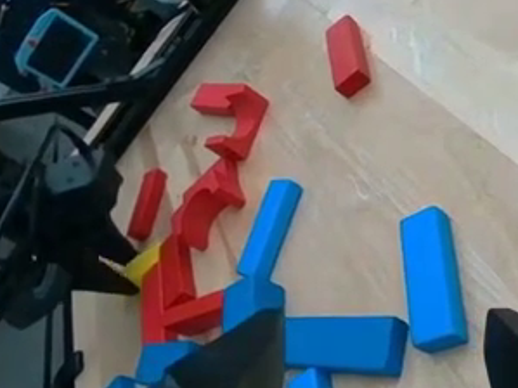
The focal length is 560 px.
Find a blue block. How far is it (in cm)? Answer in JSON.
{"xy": [432, 281], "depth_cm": 28.5}
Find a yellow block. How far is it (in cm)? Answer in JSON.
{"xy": [144, 262], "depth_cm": 51.3}
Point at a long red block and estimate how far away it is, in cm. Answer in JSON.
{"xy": [193, 316], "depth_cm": 40.8}
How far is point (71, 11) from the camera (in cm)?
247.2
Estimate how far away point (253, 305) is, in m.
0.358
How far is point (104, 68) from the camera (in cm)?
260.4
